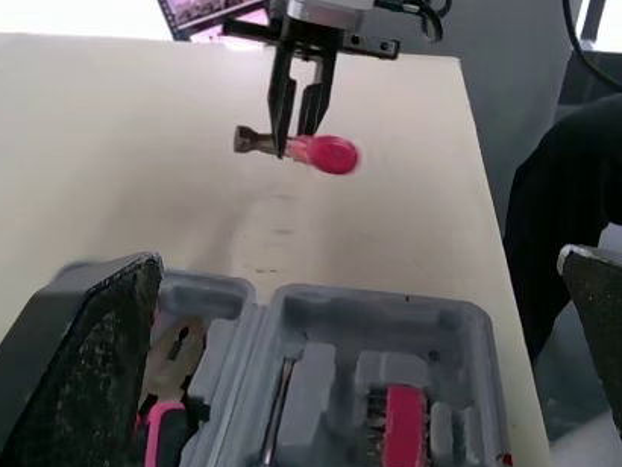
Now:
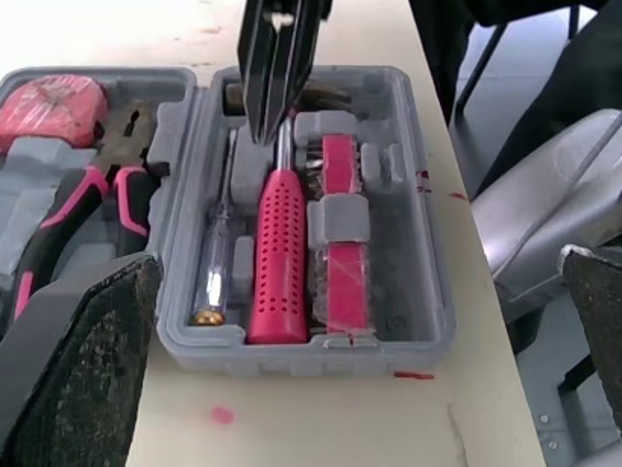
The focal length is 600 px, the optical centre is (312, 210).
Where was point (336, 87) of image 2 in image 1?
[407, 320]
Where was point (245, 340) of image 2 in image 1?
out of view
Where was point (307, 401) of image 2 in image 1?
out of view
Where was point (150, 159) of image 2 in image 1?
[192, 393]
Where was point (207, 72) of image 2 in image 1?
[270, 283]
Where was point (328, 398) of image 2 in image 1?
out of view
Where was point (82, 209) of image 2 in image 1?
hidden
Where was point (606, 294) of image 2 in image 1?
on the gripper
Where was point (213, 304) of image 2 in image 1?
out of view
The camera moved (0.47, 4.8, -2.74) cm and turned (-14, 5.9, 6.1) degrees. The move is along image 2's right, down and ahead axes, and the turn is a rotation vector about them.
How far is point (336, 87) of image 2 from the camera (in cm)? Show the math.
Match in image 1: (407, 320)
Lens distortion: small
Corrected for the turn = (407, 320) rotated by (14, -5.9, -6.1) degrees = (347, 165)
Shift in y = 165 - 87 = 78 px
Pixels from centre = 165 - 210 = -45 px
Depth = (focal length * move down - pixels from centre * move ahead) / shift = (600 * 4.8 - (-45) * (-2.74)) / 78 = (2880 - 123.3) / 78 = 2756.7 / 78 = 35.3 cm
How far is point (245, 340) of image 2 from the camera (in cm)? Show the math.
Match in image 1: out of view, so can't triangulate
Estimated depth ≈ 23.5 cm
